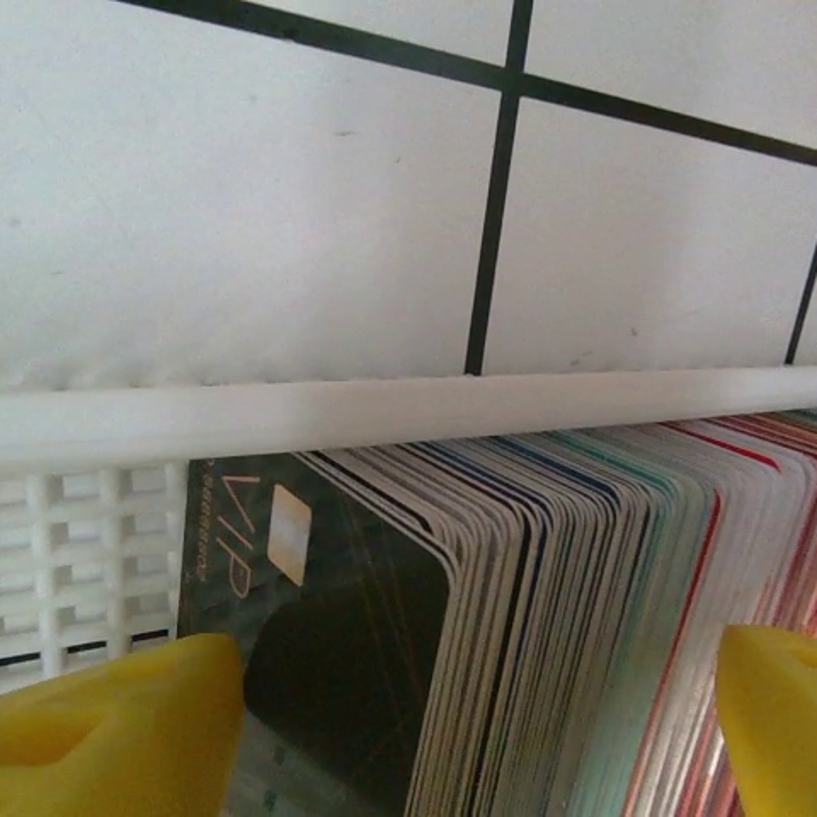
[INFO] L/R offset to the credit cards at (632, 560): right 20 mm
